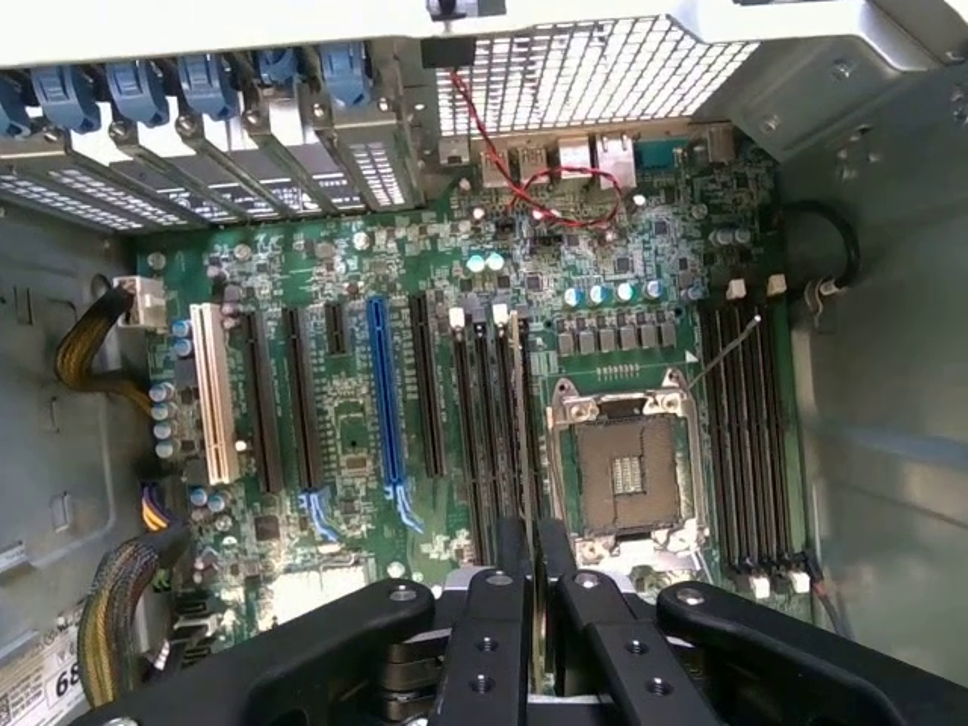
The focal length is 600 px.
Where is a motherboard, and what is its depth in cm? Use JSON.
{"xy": [384, 384], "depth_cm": 29.1}
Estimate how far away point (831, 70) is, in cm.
19.0
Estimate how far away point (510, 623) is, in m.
0.093
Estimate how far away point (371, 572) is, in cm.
30.1
